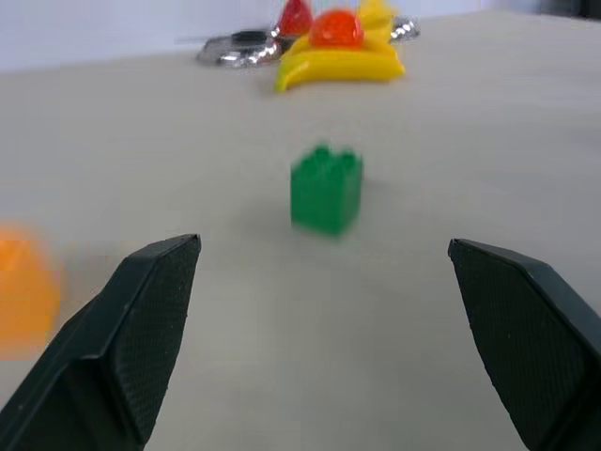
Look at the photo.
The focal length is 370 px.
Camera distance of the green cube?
19.4 cm
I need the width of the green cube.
4.0 cm
